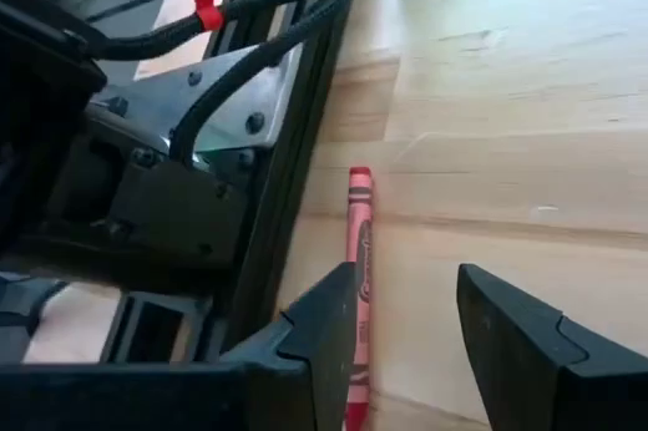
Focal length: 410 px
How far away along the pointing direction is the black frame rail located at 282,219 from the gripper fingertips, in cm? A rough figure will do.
5 cm
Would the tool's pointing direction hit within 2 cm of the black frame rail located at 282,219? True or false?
false
